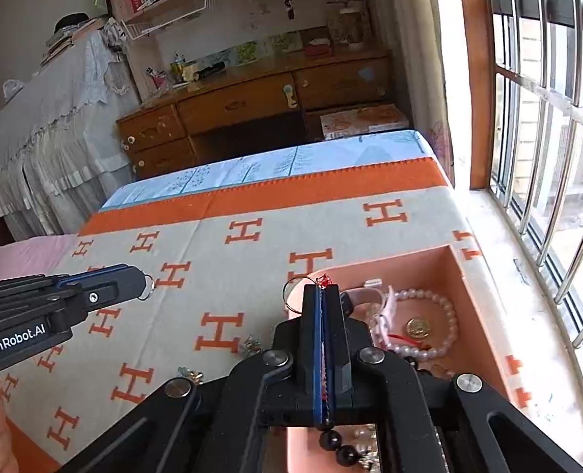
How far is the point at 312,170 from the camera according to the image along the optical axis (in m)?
0.48

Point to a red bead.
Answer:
(296, 287)

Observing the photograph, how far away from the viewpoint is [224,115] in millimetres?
1167

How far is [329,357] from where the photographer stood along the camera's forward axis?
0.263ft

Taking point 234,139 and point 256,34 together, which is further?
point 256,34

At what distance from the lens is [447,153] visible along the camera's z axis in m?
0.65

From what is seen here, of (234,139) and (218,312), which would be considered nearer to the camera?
(218,312)

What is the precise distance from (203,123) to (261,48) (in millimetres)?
620

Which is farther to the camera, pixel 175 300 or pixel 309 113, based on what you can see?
pixel 309 113

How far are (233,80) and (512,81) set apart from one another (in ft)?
3.26

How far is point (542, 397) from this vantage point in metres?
0.39

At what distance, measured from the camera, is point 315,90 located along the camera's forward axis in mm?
1048

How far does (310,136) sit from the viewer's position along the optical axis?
1.17 metres

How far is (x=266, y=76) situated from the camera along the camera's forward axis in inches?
40.97

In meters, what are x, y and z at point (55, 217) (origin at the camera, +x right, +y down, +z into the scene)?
(-1.473, -0.090, 1.538)

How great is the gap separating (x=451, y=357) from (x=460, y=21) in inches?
26.18

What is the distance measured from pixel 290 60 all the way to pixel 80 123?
1064 mm

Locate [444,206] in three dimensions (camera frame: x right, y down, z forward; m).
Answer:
(0.179, -0.034, 0.338)
